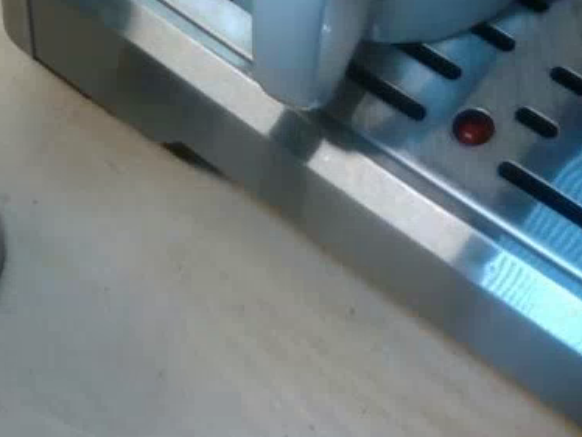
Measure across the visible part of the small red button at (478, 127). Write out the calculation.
True size ≈ 1.1 cm
Edges: (452, 127), (495, 127)
Size in the image = 495 - 452 = 43 px
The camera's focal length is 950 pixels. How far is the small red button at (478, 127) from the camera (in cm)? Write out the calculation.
Distance = focal length × true size / size in the image = 950 × 1.1 / 43 = 24.3 cm
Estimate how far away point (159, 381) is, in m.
0.302
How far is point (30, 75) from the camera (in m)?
0.344
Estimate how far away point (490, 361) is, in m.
0.274
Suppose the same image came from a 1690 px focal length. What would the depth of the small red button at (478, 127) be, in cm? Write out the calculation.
Distance = focal length × true size / size in the image = 1690 × 1.1 / 43 = 43.2 cm
